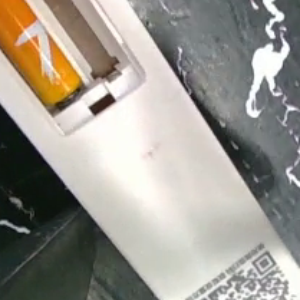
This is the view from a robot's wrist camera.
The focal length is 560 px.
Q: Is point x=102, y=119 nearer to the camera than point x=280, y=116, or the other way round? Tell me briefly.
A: Between point x=280, y=116 and point x=102, y=119, the one closer to the camera is point x=102, y=119.
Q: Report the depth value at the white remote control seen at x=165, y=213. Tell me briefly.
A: Looking through the camera, the white remote control seen at x=165, y=213 is about 5.5 in away.
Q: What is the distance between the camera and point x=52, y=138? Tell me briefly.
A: The camera is separated from point x=52, y=138 by 5.1 in.
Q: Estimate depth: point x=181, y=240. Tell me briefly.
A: From the viewpoint of this photo, point x=181, y=240 is 5.6 in away.
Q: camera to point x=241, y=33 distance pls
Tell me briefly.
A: Relative to the camera, point x=241, y=33 sits at a depth of 5.9 in.
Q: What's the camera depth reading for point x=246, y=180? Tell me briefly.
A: Seen from the camera, point x=246, y=180 lies at a depth of 6.4 in.
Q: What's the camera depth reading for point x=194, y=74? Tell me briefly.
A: Point x=194, y=74 has a depth from the camera of 6.0 in.
